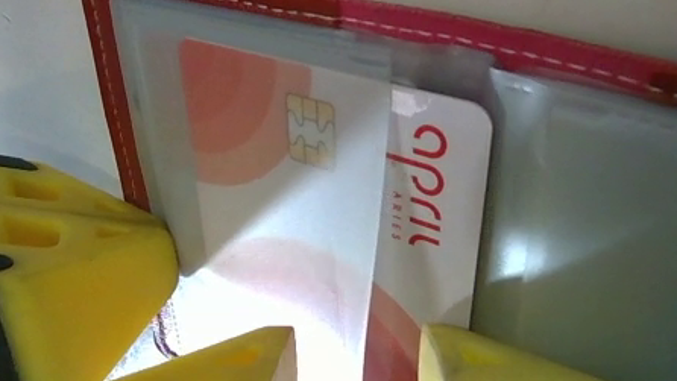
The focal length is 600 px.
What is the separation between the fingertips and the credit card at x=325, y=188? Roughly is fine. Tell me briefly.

Looks like 1 in.

